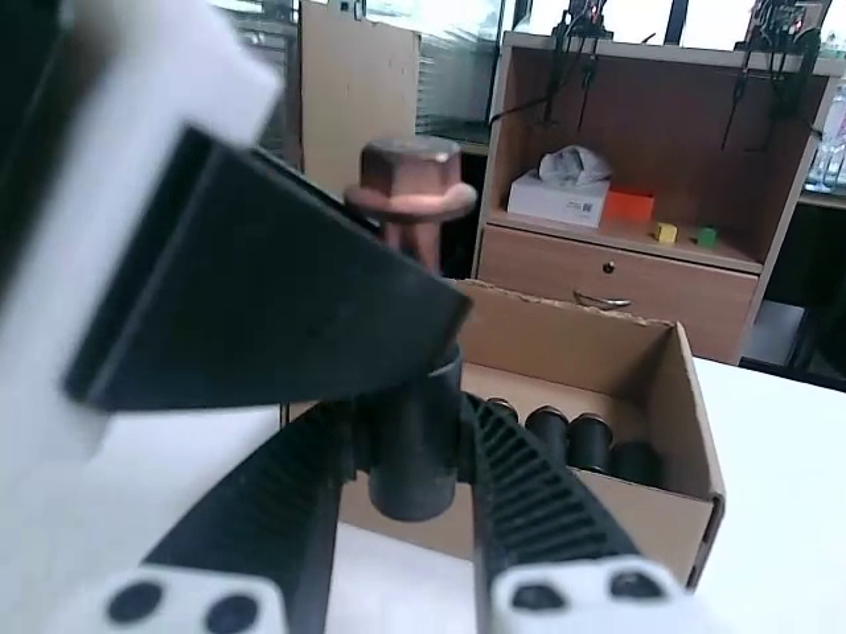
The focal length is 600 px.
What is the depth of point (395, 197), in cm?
9.3
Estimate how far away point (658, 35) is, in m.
1.190
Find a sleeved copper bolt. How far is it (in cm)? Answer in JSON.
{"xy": [410, 188], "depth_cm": 9.3}
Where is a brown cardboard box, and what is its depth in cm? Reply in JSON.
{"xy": [536, 350], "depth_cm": 32.7}
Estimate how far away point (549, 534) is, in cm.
8.8
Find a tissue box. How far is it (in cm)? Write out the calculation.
Pixel: (576, 205)
Edge pixels: (512, 188), (603, 205)
Apparent span = sqrt((603 - 512)^2 + (205 - 188)^2) = 93 px
Physical span ≈ 16.0 cm
Distance from the camera = focal length * physical span / apparent span = 600 * 16.0 / 93 = 103.2 cm
